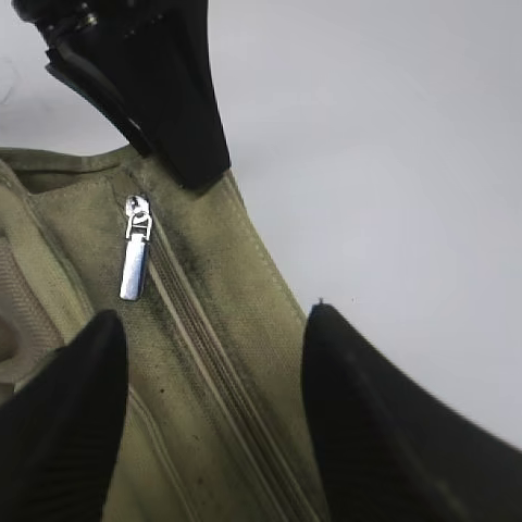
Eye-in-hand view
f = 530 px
Tell me how to nudge the arm so it's aiming right at the zipper at pixel [272, 472]. Measure in centimeters. Count right and up as positive.
=> +1.8, -6.7
Tell me how much farther the gripper must advance to line up with the zipper at pixel [272, 472]. Measure in centimeters.
=> 2.7
